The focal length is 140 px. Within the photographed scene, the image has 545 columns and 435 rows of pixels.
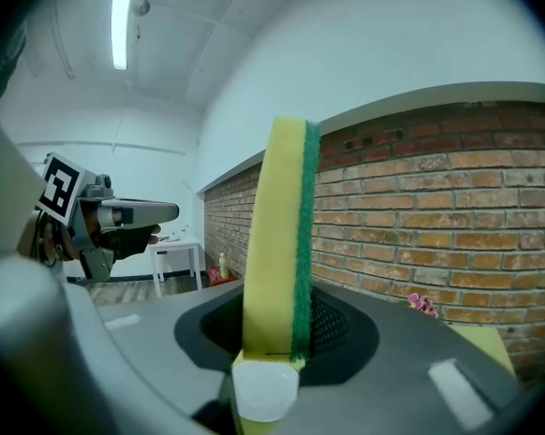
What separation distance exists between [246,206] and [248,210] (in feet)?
0.156

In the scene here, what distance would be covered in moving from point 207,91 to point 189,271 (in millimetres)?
3204

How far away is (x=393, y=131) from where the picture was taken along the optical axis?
13.31 inches

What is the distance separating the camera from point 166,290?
1659mm

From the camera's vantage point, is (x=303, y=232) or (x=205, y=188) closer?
(x=303, y=232)

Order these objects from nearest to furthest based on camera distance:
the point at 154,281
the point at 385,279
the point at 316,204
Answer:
the point at 385,279
the point at 316,204
the point at 154,281

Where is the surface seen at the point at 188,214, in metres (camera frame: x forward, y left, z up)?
(2.235, 1.427, 0.040)

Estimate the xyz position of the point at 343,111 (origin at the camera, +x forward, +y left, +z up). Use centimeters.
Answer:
(35.0, -22.0, 33.4)

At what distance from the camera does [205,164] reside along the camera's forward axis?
5.538ft

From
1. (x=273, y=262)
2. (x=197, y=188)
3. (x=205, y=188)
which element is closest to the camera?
(x=273, y=262)

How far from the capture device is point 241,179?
118.1 centimetres

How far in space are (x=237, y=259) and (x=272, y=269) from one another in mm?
1276

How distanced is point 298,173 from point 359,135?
0.552 meters

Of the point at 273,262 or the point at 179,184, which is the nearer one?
the point at 273,262

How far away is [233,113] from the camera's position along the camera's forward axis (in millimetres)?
1028

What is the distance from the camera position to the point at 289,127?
9.4 centimetres

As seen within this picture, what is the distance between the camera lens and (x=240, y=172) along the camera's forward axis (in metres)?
1.196

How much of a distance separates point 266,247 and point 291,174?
46 mm

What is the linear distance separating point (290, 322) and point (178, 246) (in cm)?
177.6

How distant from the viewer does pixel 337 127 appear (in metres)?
0.444

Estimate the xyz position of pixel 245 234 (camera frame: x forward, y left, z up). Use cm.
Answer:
(111.9, 21.3, -13.5)

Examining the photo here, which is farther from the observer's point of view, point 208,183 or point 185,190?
point 185,190

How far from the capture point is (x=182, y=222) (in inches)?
85.78
